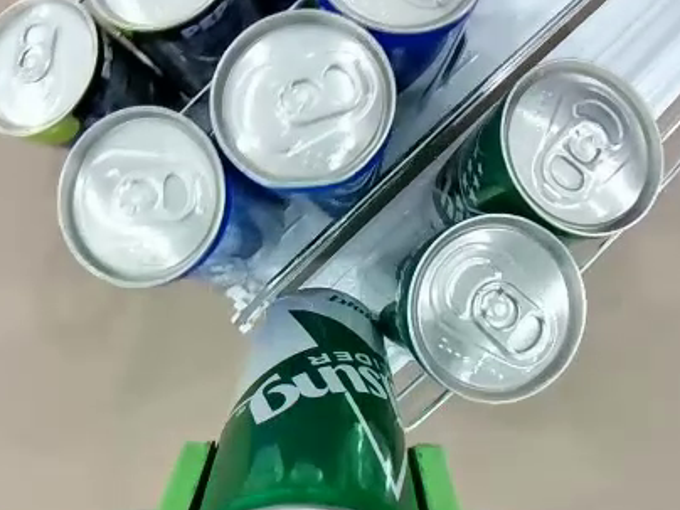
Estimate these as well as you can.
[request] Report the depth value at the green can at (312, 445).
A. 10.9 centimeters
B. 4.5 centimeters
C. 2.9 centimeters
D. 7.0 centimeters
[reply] A. 10.9 centimeters
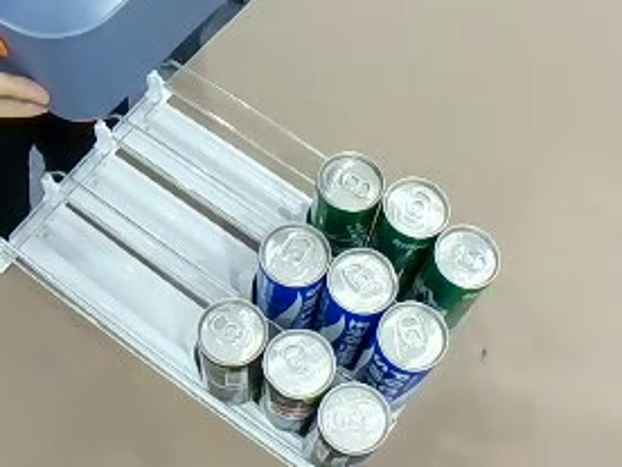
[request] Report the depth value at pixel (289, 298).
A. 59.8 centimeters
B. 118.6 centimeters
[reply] A. 59.8 centimeters
